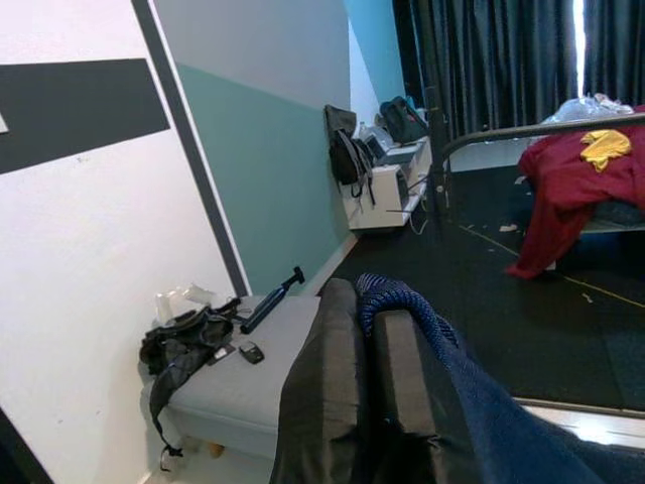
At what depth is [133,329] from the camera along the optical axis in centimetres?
108.8

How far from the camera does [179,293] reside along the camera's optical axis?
1.155m

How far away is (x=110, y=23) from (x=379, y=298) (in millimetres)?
1272

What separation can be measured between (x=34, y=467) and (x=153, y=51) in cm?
108.1

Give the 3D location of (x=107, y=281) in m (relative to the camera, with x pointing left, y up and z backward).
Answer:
(0.552, -0.105, -1.028)

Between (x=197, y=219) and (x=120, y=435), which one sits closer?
(x=120, y=435)

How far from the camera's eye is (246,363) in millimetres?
1075

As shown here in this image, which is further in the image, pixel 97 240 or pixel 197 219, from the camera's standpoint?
pixel 197 219

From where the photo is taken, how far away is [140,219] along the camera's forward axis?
1.119m

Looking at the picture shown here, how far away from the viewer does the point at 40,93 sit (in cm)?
91.2

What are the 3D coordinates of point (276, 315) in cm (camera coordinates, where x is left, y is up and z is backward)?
(15.0, -23.0, -125.8)

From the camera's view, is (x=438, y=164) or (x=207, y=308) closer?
(x=438, y=164)

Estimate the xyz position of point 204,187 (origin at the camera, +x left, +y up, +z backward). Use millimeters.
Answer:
(397, 175, -1334)

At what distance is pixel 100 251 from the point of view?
1016 millimetres

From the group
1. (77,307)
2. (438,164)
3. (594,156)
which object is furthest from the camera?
(594,156)

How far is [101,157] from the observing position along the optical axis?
3.374ft

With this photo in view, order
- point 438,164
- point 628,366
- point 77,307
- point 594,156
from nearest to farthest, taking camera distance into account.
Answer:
1. point 438,164
2. point 77,307
3. point 628,366
4. point 594,156

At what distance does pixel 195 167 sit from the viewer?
1.302m

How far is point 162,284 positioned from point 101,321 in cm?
19.9

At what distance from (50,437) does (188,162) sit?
799 millimetres

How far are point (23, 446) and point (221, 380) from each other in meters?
0.414

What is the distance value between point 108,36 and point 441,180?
0.934 metres

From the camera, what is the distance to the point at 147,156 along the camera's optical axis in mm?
1147
